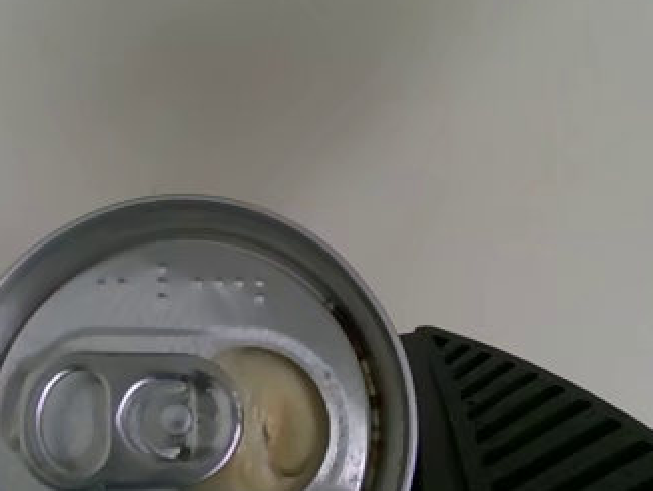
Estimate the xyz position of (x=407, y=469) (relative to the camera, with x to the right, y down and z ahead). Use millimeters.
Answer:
(9, 27, 93)

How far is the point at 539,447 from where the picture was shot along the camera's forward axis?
92 millimetres

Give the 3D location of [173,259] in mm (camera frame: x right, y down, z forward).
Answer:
(-20, 2, 100)

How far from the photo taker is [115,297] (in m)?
0.098

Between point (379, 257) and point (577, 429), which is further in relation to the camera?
point (379, 257)

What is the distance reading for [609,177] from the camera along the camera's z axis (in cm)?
29.0

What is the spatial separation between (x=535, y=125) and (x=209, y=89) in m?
0.118

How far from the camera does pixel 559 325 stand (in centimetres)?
27.0

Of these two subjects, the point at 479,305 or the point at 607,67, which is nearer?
the point at 479,305

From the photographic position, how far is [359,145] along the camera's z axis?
0.909 ft

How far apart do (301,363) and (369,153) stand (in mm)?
187

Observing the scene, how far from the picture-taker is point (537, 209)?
281mm

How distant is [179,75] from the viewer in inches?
10.75

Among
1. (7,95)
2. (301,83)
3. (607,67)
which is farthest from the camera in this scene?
(607,67)

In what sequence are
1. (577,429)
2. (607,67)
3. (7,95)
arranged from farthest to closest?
1. (607,67)
2. (7,95)
3. (577,429)

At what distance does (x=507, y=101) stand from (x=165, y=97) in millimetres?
123

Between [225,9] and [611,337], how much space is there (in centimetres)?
17.7

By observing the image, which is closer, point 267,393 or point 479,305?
point 267,393

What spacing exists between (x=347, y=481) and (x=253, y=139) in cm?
19.1

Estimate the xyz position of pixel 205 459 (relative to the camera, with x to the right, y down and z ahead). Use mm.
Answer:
(-14, 25, 89)

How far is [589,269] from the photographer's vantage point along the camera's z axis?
0.912 feet

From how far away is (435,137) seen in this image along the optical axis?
0.928ft

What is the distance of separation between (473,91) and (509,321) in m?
0.085
